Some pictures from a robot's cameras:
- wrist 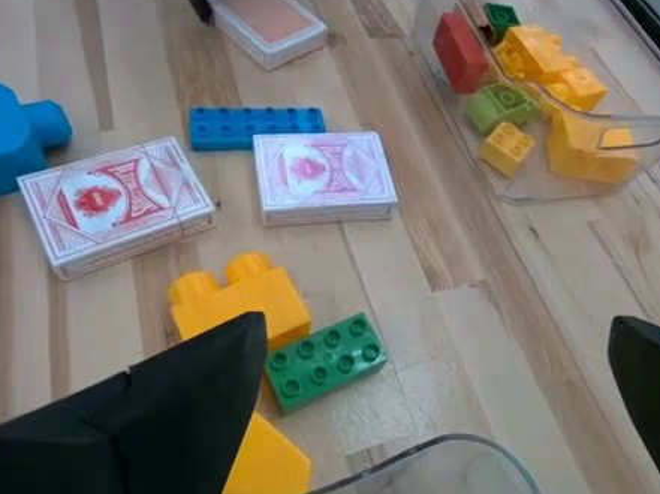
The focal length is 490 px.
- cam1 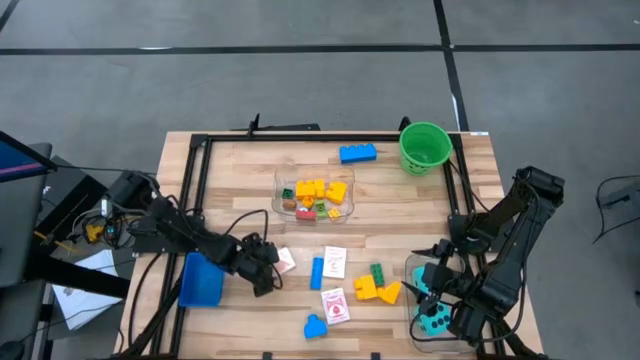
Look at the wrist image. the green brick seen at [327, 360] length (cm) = 7
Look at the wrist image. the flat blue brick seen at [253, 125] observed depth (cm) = 35
